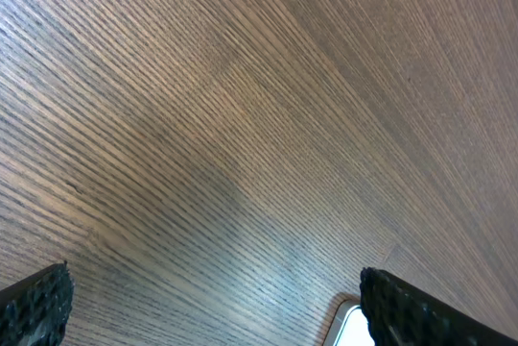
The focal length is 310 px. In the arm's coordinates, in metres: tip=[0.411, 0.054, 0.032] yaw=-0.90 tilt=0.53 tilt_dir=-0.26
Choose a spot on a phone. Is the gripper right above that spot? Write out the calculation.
Phone: pixel (354, 331)
Where the gripper would land: (175, 237)
Offset right in the image: about 0.112 m
Offset up in the image: about -0.075 m
Image right, in the arm's axes = (cos(yaw), sin(yaw)) = (cos(-0.90), sin(-0.90)) = (0.622, -0.783)
Image up, in the arm's axes = (-sin(yaw), cos(yaw)) = (0.783, 0.622)
Move = offset right * image right + offset up * image up = 0.112 * (0.622, -0.783) + (-0.075) * (0.783, 0.622) = (0.011, -0.134) m
Target = tip + move = (0.411, 0.054) + (0.011, -0.134) = (0.422, -0.080) m
Length of the move = sqrt(0.011^2 + (-0.134)^2) = 0.134 m
Lined up (within 0.02 m)? 0.134 >= 0.02, so no
